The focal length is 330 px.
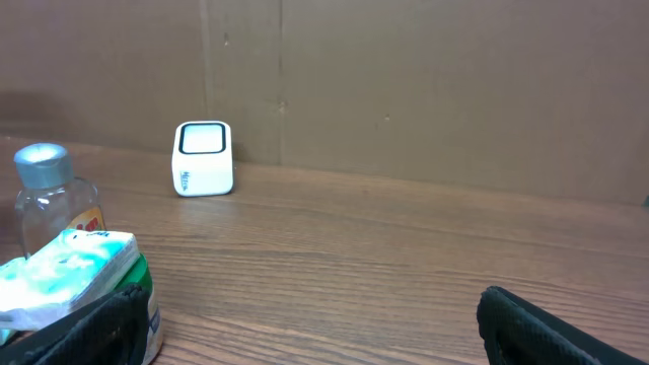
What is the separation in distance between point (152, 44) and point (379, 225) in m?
0.52

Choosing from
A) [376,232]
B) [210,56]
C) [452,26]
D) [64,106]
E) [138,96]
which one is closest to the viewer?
[376,232]

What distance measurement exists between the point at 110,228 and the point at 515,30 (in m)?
0.64

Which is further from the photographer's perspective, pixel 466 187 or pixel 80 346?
pixel 466 187

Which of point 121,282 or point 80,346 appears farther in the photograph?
point 121,282

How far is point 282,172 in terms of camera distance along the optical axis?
62.4 cm

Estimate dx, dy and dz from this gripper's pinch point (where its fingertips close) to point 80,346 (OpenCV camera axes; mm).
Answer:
(-51, 0, -26)

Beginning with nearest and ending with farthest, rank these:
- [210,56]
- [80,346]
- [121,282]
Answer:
[80,346] < [121,282] < [210,56]

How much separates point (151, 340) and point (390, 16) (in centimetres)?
52.0

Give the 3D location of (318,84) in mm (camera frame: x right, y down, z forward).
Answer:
(-4, -169, 575)

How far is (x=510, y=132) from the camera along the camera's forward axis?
55.1cm

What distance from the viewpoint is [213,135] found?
0.55 m

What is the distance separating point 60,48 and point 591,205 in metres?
1.03

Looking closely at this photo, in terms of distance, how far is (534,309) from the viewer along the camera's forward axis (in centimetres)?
7.5

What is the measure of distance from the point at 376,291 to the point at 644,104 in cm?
51.3

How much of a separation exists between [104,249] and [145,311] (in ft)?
0.54

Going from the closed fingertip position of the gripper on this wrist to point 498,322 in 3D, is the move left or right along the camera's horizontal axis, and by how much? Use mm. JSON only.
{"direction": "right", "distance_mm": 46}

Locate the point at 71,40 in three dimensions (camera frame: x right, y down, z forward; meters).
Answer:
(-0.480, -0.271, 0.625)

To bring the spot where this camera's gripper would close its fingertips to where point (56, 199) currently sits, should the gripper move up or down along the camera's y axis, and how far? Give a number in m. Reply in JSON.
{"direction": "up", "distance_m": 0.021}

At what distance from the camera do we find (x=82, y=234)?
0.24 metres

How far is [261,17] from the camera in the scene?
547 millimetres

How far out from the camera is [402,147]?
0.60 meters

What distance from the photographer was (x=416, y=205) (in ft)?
1.75

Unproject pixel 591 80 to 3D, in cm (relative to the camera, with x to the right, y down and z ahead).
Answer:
(41.3, -15.4, 49.7)

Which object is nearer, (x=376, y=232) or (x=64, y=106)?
(x=376, y=232)

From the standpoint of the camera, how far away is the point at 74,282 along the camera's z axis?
19.9 centimetres

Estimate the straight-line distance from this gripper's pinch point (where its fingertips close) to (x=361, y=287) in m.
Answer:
0.28
